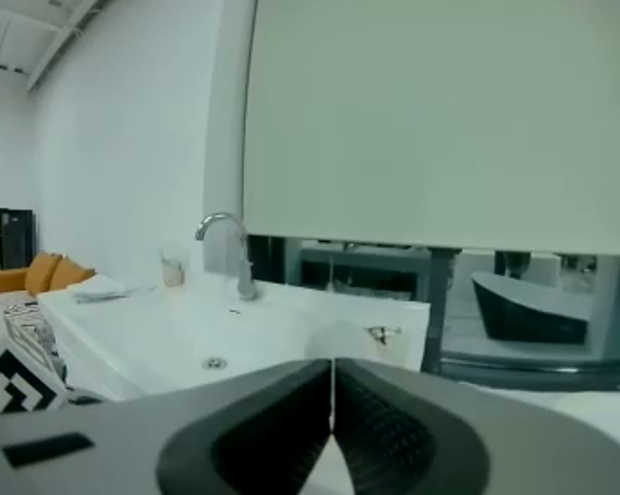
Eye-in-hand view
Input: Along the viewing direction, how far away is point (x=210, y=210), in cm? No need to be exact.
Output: 99 cm
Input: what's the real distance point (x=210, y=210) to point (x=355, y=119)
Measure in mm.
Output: 622 mm
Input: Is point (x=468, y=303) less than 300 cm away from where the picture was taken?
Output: yes
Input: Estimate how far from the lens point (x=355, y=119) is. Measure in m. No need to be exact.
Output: 0.85 m
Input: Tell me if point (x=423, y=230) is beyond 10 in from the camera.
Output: yes
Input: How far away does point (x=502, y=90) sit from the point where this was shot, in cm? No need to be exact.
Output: 63 cm
